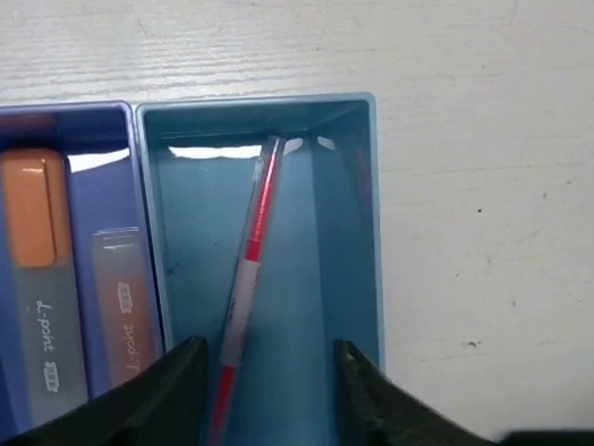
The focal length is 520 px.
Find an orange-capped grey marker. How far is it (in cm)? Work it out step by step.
Position in the image: (36, 254)
Opposite edges: (16, 288), (76, 280)
Apparent size = √((76 - 16)² + (288 - 280)²) = 61 px
Physical size ≈ 2.3 cm
Distance from the camera = focal length · physical size / apparent size = 520 · 2.3 / 61 = 19.6 cm
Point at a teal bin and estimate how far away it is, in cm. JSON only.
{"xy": [366, 235], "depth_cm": 18.1}
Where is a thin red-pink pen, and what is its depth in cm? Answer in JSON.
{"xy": [244, 281], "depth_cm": 23.2}
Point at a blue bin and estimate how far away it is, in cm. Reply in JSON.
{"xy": [7, 112], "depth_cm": 14.4}
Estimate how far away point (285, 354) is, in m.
0.246
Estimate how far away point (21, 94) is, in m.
0.206
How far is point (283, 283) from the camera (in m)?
0.239
